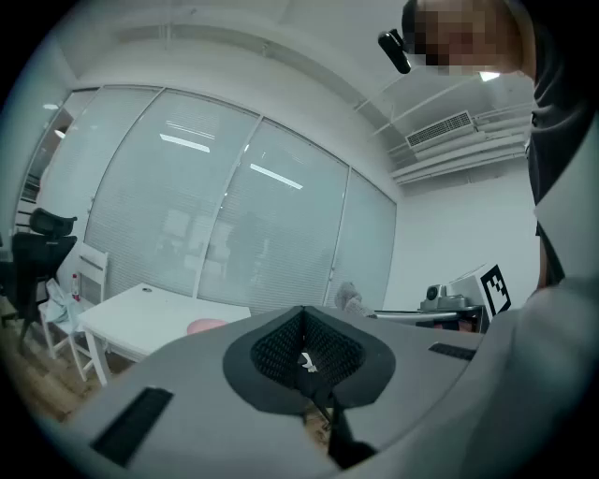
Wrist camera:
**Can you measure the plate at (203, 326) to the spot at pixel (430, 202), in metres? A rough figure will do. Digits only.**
2.8

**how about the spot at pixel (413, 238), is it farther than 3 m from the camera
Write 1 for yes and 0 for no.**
0

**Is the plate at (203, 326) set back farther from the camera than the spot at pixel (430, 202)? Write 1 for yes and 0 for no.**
0

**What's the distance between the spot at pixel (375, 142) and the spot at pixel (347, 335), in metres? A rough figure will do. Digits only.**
2.6

